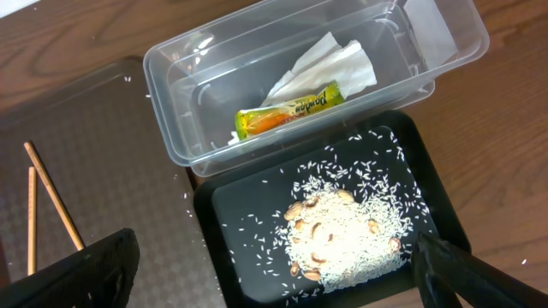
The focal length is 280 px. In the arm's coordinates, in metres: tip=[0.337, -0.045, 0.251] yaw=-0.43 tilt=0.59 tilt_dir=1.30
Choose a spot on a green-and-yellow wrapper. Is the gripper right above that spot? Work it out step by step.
Green-and-yellow wrapper: at (258, 120)
Spot straight below the gripper: (293, 212)
Error right in the picture ~ -0.041 m
Error up in the picture ~ 0.108 m
Picture right, in the arm's axes = (cos(yaw), sin(yaw)) = (cos(-0.43), sin(-0.43)) = (0.909, -0.417)
Picture up, in the arm's axes = (-sin(yaw), cos(yaw)) = (0.417, 0.909)
Move = error right * picture right + error up * picture up = -0.041 * (0.909, -0.417) + 0.108 * (0.417, 0.909) = (0.008, 0.115) m
New position = tip + move = (0.337, -0.045) + (0.008, 0.115) = (0.345, 0.070) m
Length of the move = sqrt(0.008**2 + 0.115**2) = 0.115 m
Lined up (within 0.02 m)? 0.115 >= 0.02, so no
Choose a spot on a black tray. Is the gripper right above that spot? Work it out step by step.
Black tray: at (248, 191)
Spot straight below the gripper: (293, 212)
Error right in the picture ~ -0.057 m
Error up in the picture ~ 0.026 m
Picture right, in the arm's axes = (cos(yaw), sin(yaw)) = (cos(-0.43), sin(-0.43)) = (0.909, -0.417)
Picture up, in the arm's axes = (-sin(yaw), cos(yaw)) = (0.417, 0.909)
Move = error right * picture right + error up * picture up = -0.057 * (0.909, -0.417) + 0.026 * (0.417, 0.909) = (-0.041, 0.047) m
New position = tip + move = (0.337, -0.045) + (-0.041, 0.047) = (0.296, 0.002) m
Length of the move = sqrt((-0.041)**2 + 0.047**2) = 0.062 m
Lined up (within 0.02 m)? 0.062 >= 0.02, so no
